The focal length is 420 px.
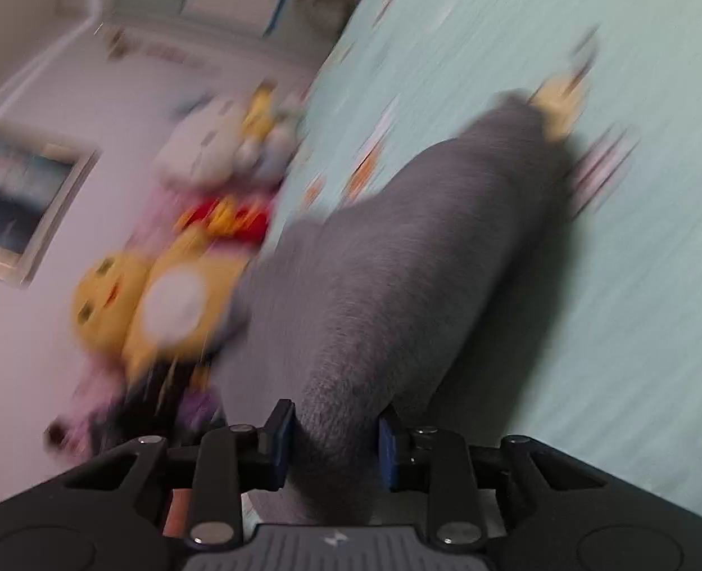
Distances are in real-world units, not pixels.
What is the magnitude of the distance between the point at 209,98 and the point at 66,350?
1.178 metres

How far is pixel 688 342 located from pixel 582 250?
2.76 inches

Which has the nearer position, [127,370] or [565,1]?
[565,1]

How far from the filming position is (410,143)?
41.8 centimetres

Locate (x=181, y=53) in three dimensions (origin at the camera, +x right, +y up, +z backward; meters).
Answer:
(-1.012, 1.436, -2.147)

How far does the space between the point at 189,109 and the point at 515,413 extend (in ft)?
5.895

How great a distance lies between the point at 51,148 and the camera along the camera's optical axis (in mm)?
1579

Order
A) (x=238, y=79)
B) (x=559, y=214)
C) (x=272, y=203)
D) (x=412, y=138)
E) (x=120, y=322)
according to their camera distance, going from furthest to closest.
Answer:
(x=238, y=79) > (x=272, y=203) > (x=120, y=322) > (x=412, y=138) > (x=559, y=214)

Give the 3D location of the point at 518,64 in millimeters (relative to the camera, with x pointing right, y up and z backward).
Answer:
(119, 159, -254)

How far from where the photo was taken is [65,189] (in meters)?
1.540

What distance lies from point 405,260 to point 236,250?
1.437 m

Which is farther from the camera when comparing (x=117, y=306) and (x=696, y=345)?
(x=117, y=306)

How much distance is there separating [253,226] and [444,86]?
117.1cm

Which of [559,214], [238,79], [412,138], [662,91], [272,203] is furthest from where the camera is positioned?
[238,79]

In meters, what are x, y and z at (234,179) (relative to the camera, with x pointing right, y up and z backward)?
(-0.464, 0.430, -1.621)

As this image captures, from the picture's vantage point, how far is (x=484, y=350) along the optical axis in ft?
0.703

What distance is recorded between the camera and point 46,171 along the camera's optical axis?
5.011 feet

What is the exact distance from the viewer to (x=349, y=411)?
123 millimetres

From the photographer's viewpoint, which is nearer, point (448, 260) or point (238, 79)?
point (448, 260)

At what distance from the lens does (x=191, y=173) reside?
1482 mm

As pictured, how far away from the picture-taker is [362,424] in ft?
0.406

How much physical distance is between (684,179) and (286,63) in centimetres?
284.2

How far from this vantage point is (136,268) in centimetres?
116.7
